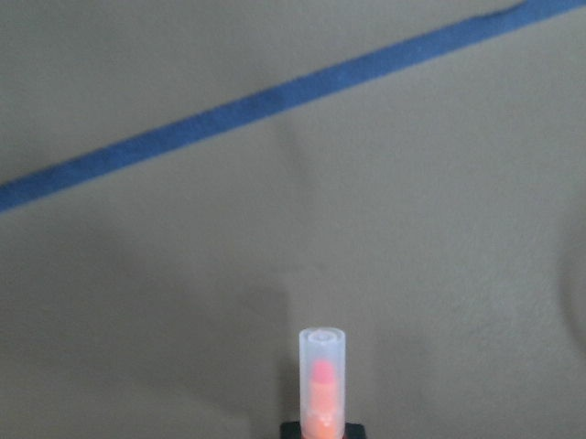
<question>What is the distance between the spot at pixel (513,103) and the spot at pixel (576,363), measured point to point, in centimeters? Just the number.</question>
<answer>11.4</answer>
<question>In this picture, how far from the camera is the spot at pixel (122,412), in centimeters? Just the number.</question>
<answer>17.7</answer>
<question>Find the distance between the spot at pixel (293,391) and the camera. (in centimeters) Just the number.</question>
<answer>17.9</answer>
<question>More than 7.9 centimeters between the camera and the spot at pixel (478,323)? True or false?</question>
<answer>true</answer>
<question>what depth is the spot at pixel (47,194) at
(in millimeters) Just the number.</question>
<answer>167</answer>
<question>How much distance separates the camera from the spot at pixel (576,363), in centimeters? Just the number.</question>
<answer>18.2</answer>
